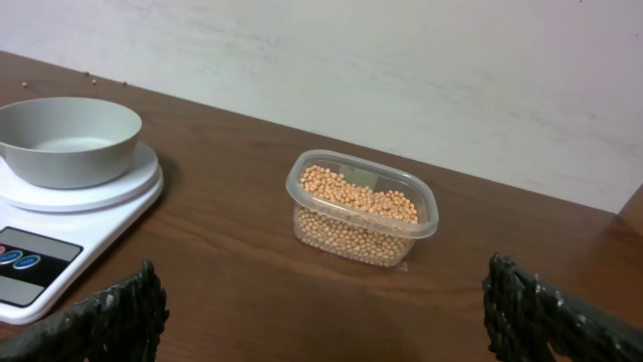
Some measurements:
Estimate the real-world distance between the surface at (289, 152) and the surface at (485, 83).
They're about 347 mm apart.
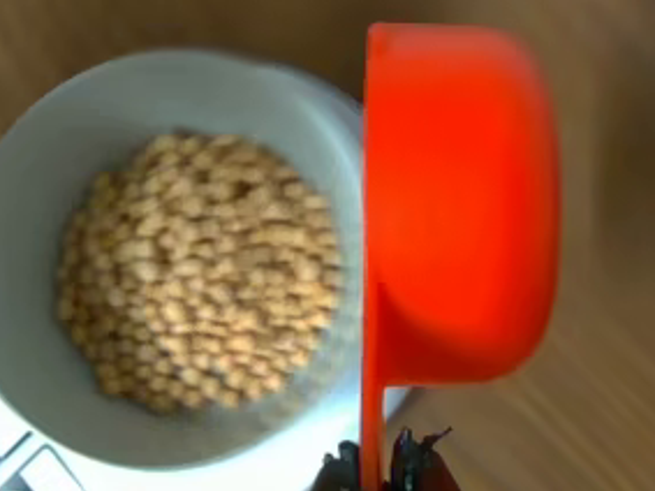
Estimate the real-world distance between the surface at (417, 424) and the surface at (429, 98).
They're about 192 mm apart.
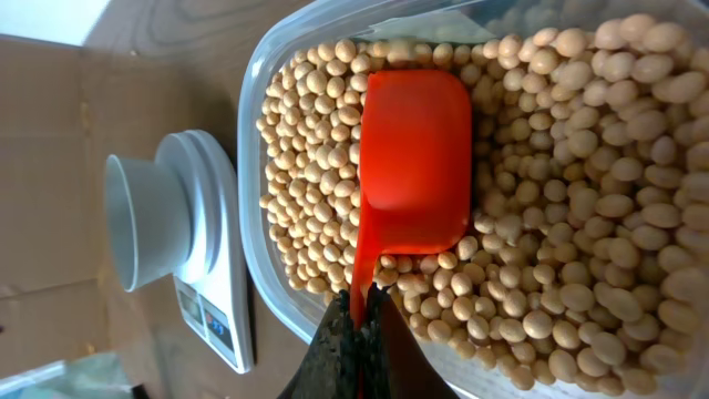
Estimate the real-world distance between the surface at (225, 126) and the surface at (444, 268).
They're about 279 mm apart.
